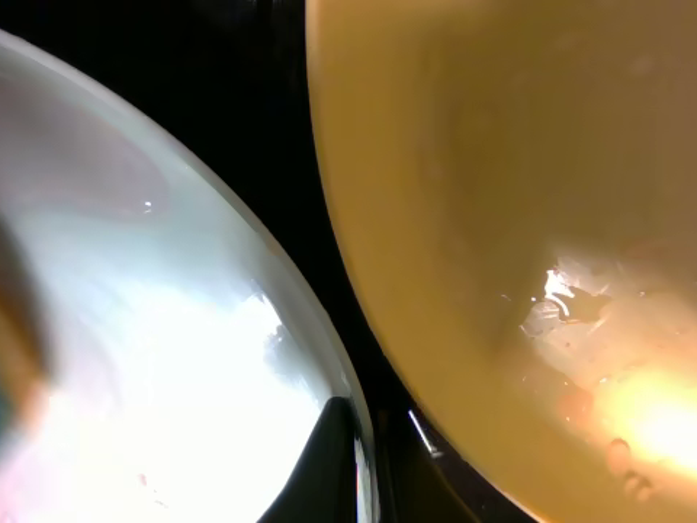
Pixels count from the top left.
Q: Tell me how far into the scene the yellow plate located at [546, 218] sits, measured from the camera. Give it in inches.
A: Roughly 3.3 inches.
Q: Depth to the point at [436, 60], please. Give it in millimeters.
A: 75 millimeters.
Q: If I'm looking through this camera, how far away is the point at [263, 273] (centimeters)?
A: The point at [263, 273] sits about 9.4 centimeters away.
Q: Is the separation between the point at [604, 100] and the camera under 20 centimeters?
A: yes
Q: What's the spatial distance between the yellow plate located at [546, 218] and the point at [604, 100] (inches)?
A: The distance is about 0.8 inches.
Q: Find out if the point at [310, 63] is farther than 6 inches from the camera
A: no
